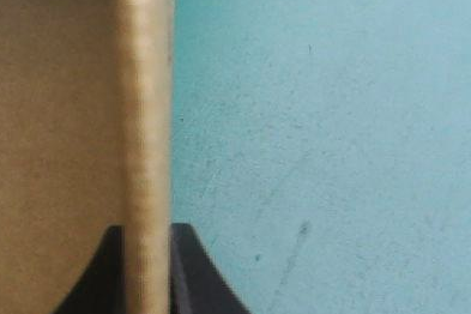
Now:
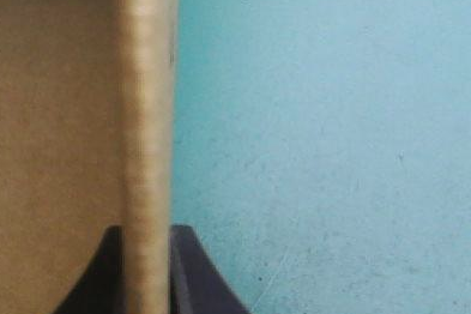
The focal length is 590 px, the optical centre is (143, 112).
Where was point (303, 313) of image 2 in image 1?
[208, 148]
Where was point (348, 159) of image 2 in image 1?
[268, 44]
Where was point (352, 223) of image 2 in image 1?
[260, 90]
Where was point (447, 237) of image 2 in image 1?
[329, 108]
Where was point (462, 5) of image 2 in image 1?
out of view
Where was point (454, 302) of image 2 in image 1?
[322, 153]
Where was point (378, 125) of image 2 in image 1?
[297, 21]
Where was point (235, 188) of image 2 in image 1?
[175, 55]
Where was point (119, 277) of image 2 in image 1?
on the gripper
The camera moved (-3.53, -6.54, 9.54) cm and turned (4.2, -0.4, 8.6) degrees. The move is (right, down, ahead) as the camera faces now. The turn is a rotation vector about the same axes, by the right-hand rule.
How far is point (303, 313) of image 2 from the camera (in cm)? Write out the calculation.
In image 1: (208, 148)
Lens distortion: small
Corrected for the turn = (208, 148) rotated by (-4.2, 0.4, -8.6) degrees = (221, 181)
Disparity in y = 181 - 313 = -132 px
Pixels from centre = 181 - 112 = 69 px
Depth = (focal length * move down - pixels from centre * move ahead) / disparity = (590 * (-6.54) - 69 * 9.54) / (-132) = (-3858.6 - 658.26) / (-132) = -4516.86 / (-132) = 34.2 cm
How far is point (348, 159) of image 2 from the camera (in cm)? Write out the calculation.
In image 1: (268, 44)
Lens distortion: small
Corrected for the turn = (268, 44) rotated by (-4.2, 0.4, -8.6) degrees = (263, 69)
Disparity in y = 69 - 159 = -90 px
Pixels from centre = 69 - 112 = -43 px
Depth = (focal length * move down - pixels from centre * move ahead) / disparity = (590 * (-6.54) - (-43) * 9.54) / (-90) = (-3858.6 - (-410.22)) / (-90) = -3448.38 / (-90) = 38.3 cm
